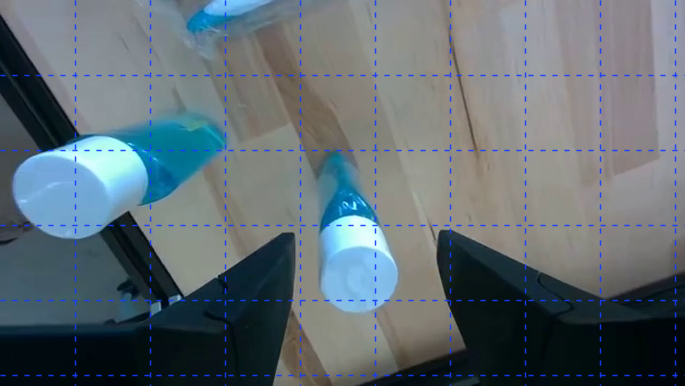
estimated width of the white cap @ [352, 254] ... 0.8 in
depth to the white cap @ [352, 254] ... 3.6 in
